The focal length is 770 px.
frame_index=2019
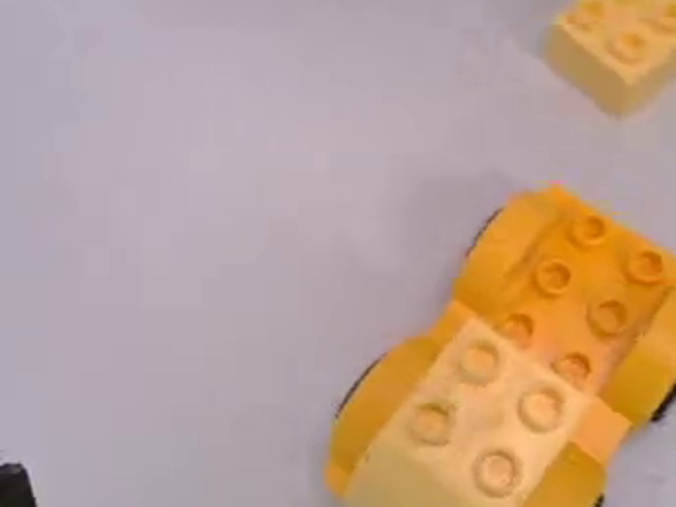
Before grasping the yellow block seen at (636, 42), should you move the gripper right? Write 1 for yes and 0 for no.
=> 1
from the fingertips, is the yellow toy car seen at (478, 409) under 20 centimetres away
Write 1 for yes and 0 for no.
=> 1
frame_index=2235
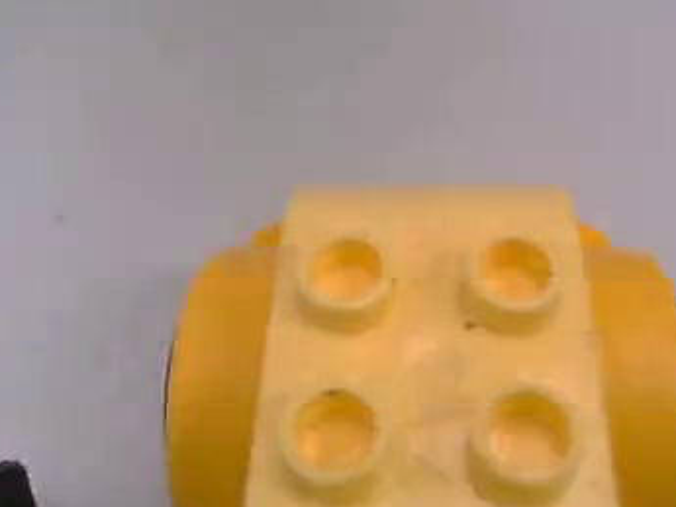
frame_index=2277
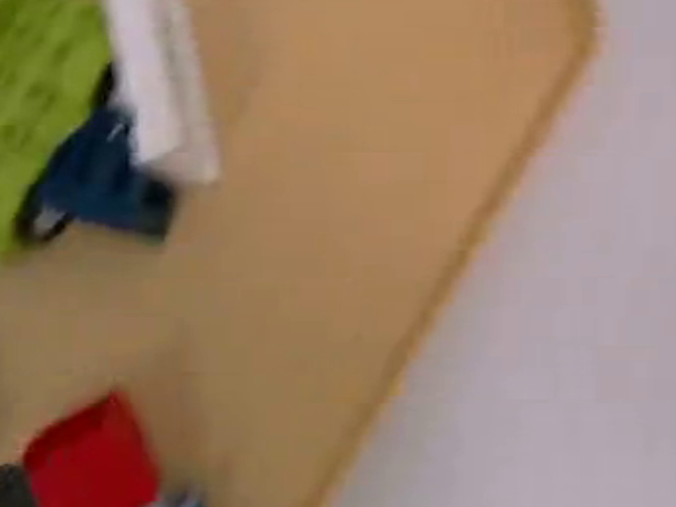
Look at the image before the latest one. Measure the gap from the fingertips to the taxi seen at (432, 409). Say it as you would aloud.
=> Three centimetres.
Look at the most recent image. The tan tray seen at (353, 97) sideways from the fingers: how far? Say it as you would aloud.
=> Left: two centimetres.
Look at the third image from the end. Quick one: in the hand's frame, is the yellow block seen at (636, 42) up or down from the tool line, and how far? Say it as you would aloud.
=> Up: two centimetres.
